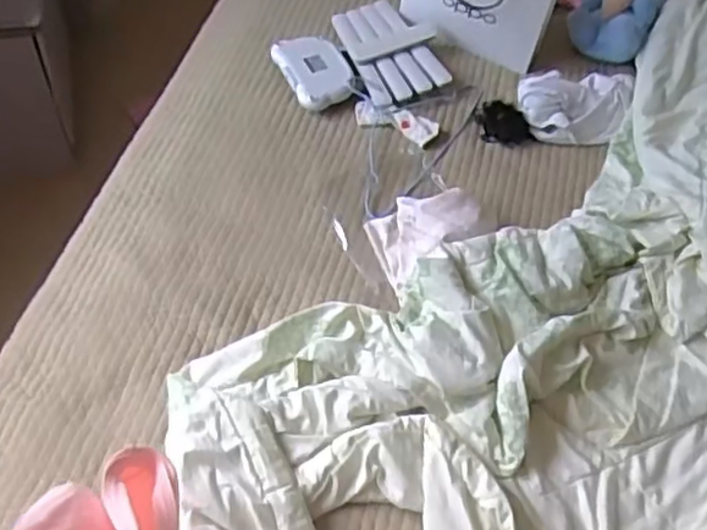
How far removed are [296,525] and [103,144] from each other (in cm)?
129.4

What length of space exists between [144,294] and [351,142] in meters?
0.447

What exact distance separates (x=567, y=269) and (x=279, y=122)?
1.816ft

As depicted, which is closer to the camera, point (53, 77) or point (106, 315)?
point (106, 315)

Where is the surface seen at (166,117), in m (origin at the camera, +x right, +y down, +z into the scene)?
(-0.329, -0.259, 1.347)

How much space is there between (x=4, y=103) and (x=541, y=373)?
131.6 cm

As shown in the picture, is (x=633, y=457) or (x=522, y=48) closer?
(x=633, y=457)

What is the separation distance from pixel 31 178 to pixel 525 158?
3.777ft

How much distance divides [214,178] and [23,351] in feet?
1.303

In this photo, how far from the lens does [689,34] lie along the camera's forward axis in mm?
1451

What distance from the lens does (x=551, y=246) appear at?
1157mm

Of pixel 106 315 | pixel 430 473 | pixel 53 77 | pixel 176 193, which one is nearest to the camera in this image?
pixel 430 473

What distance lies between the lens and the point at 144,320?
43.22 inches

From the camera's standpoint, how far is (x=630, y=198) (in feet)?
4.026

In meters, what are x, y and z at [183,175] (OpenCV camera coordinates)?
(-0.279, -0.147, 1.255)

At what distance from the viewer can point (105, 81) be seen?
6.352 feet

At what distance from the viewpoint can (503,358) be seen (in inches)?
41.01

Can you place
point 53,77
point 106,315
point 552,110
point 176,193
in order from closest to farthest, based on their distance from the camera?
1. point 106,315
2. point 176,193
3. point 552,110
4. point 53,77

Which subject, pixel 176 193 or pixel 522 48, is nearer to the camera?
pixel 176 193

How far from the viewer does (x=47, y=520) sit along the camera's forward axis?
0.452 m

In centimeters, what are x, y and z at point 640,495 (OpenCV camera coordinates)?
(37.6, 30.2, 100.6)

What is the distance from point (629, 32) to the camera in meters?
1.486

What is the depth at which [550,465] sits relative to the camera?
1.007m
